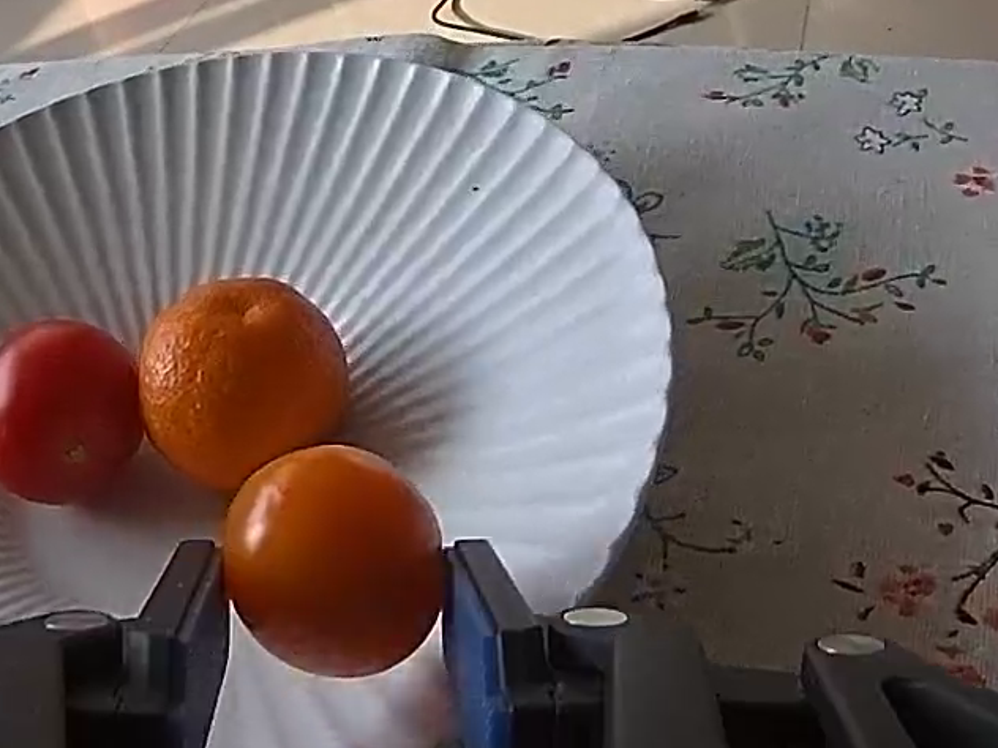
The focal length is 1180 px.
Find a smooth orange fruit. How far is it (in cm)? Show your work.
Position in the image: (330, 559)
Endpoints: (331, 444), (331, 677)
Size in the image = 677 − 444 = 233 px
Physical size ≈ 2.8 cm
Distance from the camera = focal length × physical size / size in the image = 1180 × 2.8 / 233 = 14.2 cm
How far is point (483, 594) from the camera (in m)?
0.12
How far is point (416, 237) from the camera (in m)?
0.25
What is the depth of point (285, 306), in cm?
22.4
